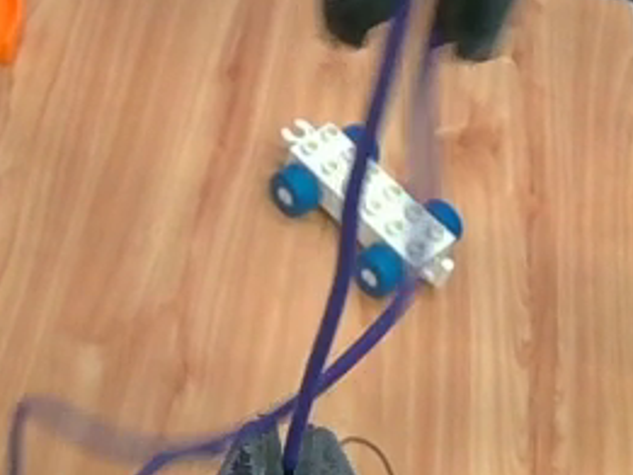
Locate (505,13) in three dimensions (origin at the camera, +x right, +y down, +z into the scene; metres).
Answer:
(0.015, -0.017, 0.084)

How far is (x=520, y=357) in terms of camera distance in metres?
0.554

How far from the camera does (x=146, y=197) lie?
0.564m

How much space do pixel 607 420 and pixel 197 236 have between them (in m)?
0.235

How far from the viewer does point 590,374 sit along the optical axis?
21.92 inches

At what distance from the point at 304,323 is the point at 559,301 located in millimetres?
146

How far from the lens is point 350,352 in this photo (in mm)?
487

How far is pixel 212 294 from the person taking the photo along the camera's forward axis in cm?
53.7

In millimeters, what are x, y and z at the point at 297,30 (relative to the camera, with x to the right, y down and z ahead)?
(-12, -126, 657)

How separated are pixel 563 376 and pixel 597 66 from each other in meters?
0.238

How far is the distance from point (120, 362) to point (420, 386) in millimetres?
152

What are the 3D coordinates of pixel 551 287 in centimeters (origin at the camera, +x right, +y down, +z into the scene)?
(13.0, 2.9, 58.5)

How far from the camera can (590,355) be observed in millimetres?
564

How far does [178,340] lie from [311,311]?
0.072 m

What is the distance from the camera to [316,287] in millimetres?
553

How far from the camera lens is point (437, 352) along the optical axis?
54.6cm

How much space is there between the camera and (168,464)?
0.481 metres

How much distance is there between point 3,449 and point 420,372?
0.209 m
